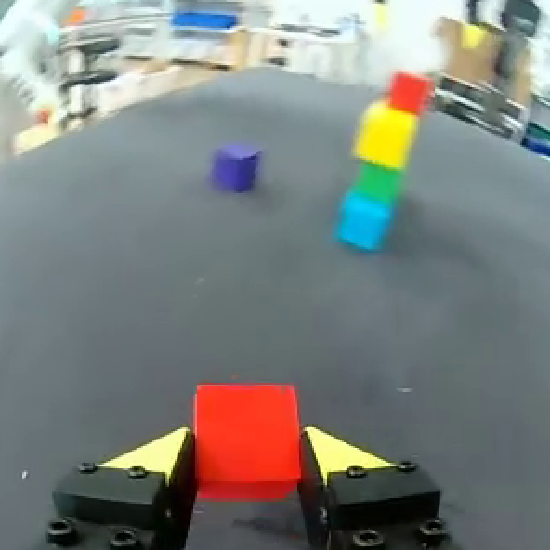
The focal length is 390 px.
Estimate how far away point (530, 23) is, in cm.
158.5
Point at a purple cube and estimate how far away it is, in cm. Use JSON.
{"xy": [235, 164], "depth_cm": 29.6}
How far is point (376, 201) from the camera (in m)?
0.262
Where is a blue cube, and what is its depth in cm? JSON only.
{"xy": [363, 229], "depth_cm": 26.6}
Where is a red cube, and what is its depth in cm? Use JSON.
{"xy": [246, 424], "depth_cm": 10.7}
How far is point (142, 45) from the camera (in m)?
4.399
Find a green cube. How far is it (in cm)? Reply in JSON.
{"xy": [379, 184], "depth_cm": 25.6}
